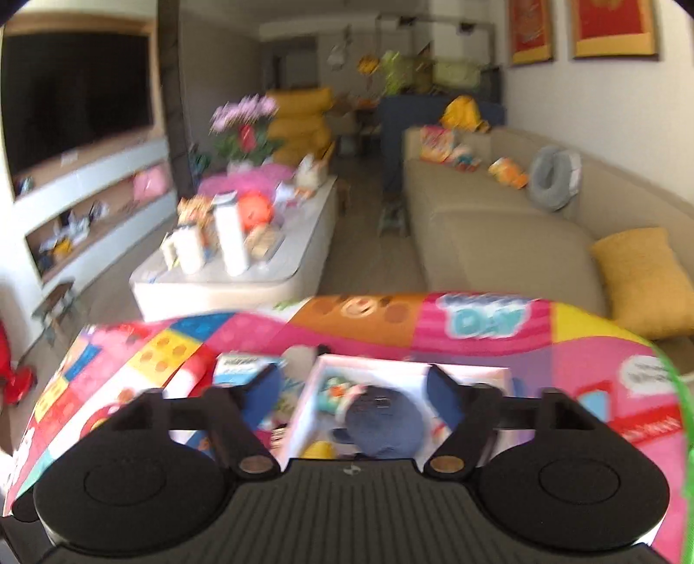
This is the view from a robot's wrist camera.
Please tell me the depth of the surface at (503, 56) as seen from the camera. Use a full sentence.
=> The surface at (503, 56) has a depth from the camera of 1.80 metres.
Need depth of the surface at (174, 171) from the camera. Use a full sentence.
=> The surface at (174, 171) has a depth from the camera of 2.54 metres.
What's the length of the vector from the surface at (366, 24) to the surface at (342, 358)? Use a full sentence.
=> A string stretched from the surface at (366, 24) to the surface at (342, 358) would measure 5.74 metres.
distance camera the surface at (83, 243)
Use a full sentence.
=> Seen from the camera, the surface at (83, 243) lies at a depth of 1.60 metres.
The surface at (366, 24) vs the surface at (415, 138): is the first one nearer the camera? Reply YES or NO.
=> NO
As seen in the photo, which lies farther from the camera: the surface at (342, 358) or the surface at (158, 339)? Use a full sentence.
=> Between the surface at (342, 358) and the surface at (158, 339), the one lying at greater depth is the surface at (158, 339).
